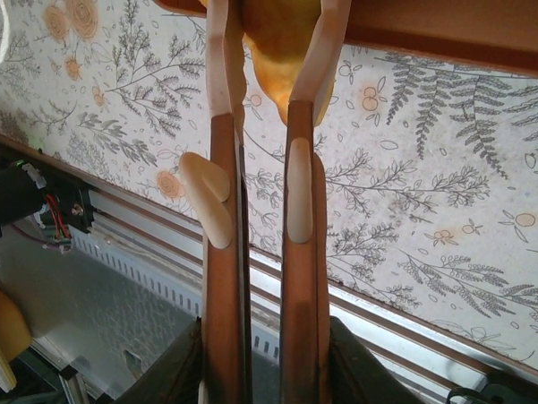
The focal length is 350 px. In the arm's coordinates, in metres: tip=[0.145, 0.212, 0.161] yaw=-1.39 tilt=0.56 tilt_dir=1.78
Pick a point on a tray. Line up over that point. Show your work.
Tray: at (489, 33)
Spot straight below the gripper: (394, 169)
Offset right in the image ≈ 0.032 m
Offset up in the image ≈ 0.073 m
Image right, in the arm's axes = (cos(yaw), sin(yaw)) = (cos(-1.39), sin(-1.39)) = (0.180, -0.984)
Image up, in the arm's axes = (-sin(yaw), cos(yaw)) = (0.984, 0.180)
Move = offset right × image right + offset up × image up = 0.032 × (0.180, -0.984) + 0.073 × (0.984, 0.180) = (0.078, -0.018) m
Target = tip + move = (0.145, 0.212) + (0.078, -0.018) = (0.223, 0.194) m
Distance to move = √(0.078² + (-0.018)²) = 0.080 m
Lined up before the move (within 0.02 m)? 0.080 ≥ 0.02, so no
